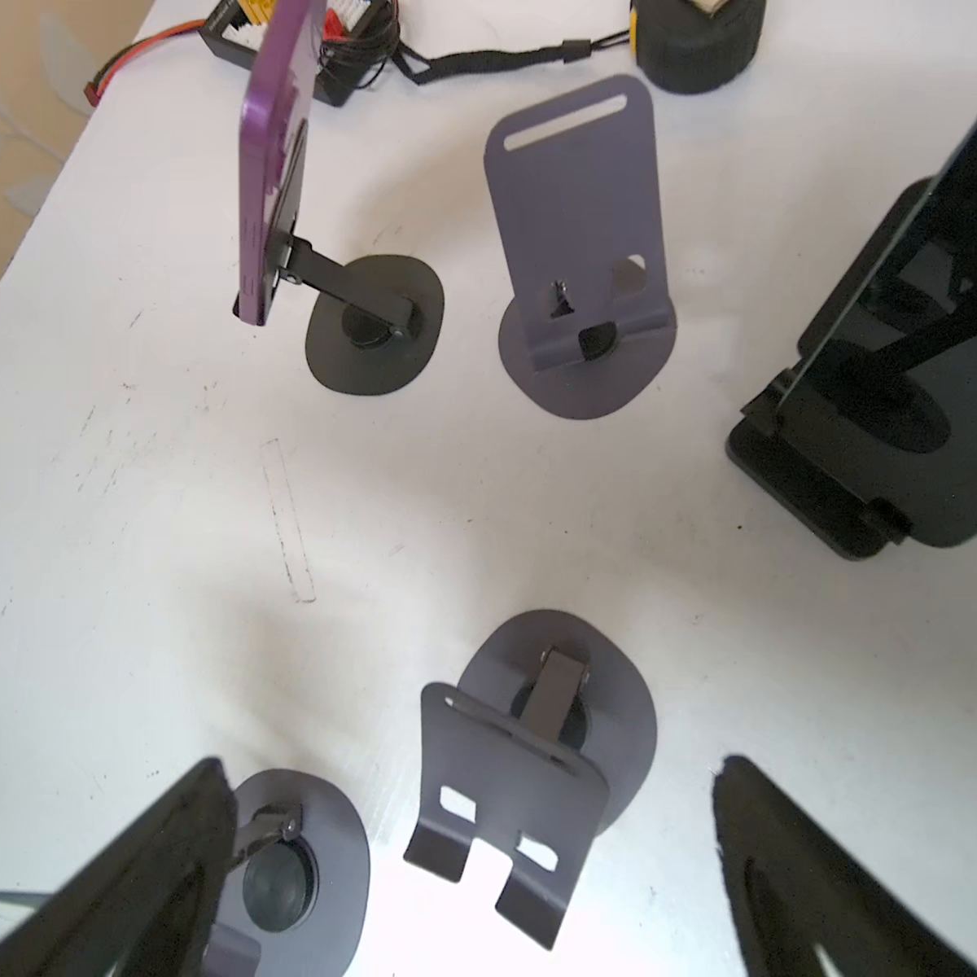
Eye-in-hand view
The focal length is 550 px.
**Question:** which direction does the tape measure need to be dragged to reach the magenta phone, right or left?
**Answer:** left

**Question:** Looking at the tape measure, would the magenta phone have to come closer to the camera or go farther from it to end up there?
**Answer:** farther

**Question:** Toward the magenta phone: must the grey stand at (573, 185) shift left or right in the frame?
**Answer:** left

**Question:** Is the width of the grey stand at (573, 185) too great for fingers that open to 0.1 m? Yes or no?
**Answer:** no

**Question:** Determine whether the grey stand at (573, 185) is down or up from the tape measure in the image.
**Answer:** down

